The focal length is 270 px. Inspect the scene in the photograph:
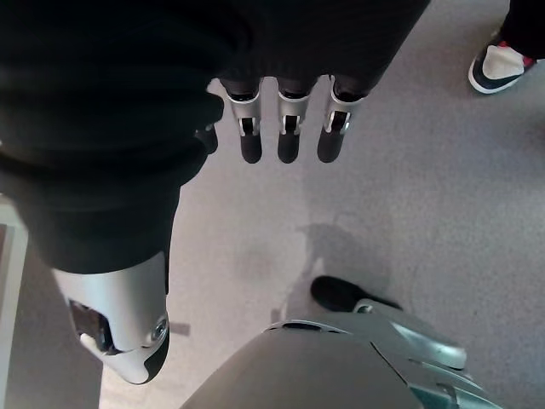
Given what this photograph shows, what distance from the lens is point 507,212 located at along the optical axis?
1.860 feet

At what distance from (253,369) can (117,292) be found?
94 millimetres

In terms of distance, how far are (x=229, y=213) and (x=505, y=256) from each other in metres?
0.604

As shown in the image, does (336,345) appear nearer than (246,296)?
Yes

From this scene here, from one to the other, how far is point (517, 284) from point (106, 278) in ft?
2.455

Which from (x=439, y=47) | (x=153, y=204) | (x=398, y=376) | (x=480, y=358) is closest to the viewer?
(x=153, y=204)

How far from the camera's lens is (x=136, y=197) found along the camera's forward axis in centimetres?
7.1

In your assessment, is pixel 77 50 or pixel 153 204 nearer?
pixel 77 50

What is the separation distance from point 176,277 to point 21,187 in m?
0.652

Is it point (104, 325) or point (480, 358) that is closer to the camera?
point (104, 325)

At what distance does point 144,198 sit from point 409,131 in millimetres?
694

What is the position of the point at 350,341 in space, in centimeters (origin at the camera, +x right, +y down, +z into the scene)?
(6.3, 8.5, 18.6)

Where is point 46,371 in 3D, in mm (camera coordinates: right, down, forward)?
(-576, 415, 724)

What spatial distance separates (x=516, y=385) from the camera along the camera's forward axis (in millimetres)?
524

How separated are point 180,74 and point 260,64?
2.9 centimetres

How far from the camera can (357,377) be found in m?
0.146

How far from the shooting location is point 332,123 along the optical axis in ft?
0.511

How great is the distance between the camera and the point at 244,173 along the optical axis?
0.682 meters

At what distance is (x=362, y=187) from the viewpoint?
0.628 metres

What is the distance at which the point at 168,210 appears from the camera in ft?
0.268

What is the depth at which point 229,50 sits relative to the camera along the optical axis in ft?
0.224

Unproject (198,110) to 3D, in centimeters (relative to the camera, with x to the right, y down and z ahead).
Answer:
(-1.6, -2.8, 7.1)

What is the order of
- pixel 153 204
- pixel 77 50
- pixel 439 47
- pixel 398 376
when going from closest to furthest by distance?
pixel 77 50 → pixel 153 204 → pixel 398 376 → pixel 439 47
